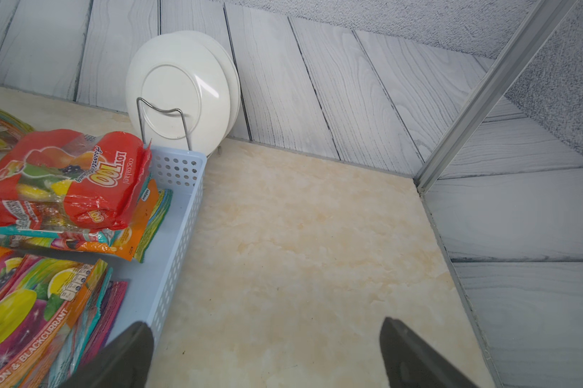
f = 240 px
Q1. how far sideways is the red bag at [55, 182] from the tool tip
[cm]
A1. Compared with the fingertips, the red bag at [55, 182] sits off to the side by 23.4 centimetres to the left.

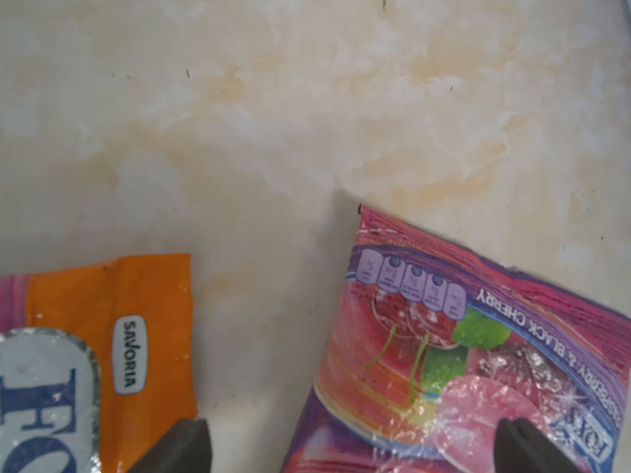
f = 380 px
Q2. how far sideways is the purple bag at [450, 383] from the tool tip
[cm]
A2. Compared with the fingertips, the purple bag at [450, 383] sits off to the side by 3.8 centimetres to the right.

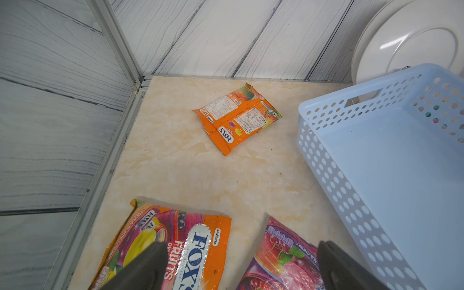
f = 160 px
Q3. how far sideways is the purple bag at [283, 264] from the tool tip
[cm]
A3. Compared with the fingertips, the purple bag at [283, 264] sits off to the side by 6.4 centimetres to the right.

